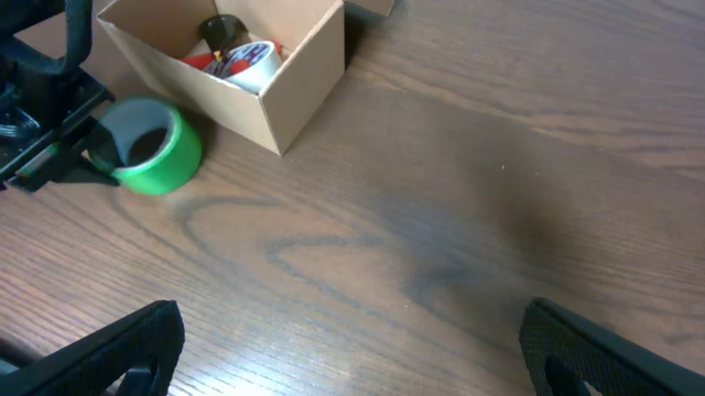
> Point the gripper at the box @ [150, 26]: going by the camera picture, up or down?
up
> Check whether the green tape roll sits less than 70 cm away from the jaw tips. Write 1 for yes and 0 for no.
1
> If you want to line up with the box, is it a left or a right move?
left
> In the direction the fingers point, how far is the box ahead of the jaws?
~33.9 cm
